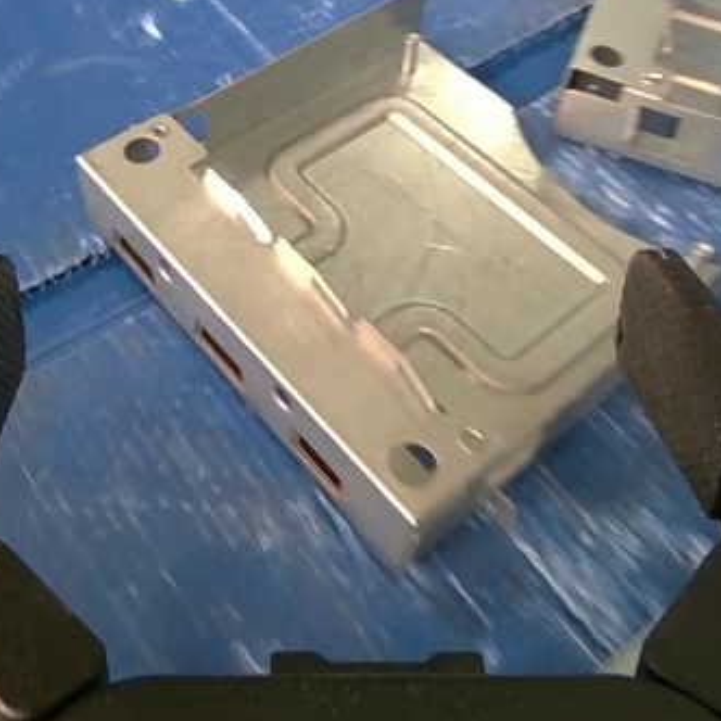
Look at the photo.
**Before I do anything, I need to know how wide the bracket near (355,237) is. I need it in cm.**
12 cm

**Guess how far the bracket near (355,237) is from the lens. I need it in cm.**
24 cm

